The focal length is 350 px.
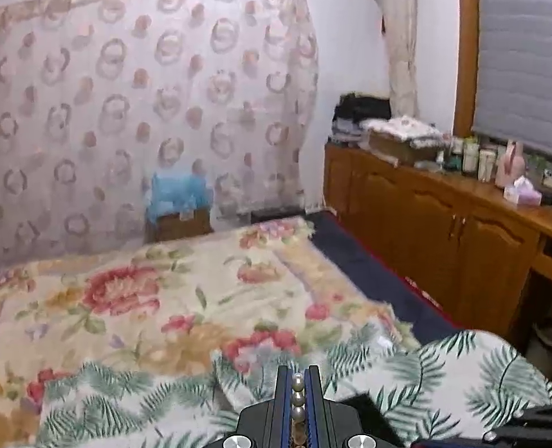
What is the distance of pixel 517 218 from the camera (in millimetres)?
1095

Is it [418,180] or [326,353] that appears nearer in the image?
[326,353]

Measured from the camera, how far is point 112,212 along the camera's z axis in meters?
1.88

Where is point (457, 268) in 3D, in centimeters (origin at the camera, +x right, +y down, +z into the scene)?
(81.3, 17.6, 139.4)

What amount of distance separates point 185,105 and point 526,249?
1.83 metres

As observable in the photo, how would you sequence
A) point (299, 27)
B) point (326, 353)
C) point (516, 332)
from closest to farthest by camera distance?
point (326, 353) < point (516, 332) < point (299, 27)

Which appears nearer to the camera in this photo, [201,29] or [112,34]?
[112,34]

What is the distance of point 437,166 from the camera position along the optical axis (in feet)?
5.29

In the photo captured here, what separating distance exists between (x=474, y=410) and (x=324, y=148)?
214.9cm

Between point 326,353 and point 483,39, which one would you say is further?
point 483,39

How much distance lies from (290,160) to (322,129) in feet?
1.05

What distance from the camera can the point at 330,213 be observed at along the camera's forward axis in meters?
1.57

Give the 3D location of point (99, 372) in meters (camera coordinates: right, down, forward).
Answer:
(-0.389, 0.301, 0.626)

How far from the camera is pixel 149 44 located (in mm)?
1660

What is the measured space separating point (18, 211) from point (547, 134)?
2.83 metres

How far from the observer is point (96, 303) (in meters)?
0.96

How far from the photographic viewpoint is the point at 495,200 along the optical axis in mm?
1212

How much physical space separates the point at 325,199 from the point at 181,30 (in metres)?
1.48

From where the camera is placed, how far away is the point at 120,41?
1.58 meters

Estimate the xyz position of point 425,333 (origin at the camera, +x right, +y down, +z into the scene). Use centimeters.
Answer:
(40.1, 28.2, 83.3)

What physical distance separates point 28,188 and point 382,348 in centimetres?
194.2

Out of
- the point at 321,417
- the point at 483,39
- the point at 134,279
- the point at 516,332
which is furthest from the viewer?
the point at 483,39

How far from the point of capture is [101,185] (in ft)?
5.92
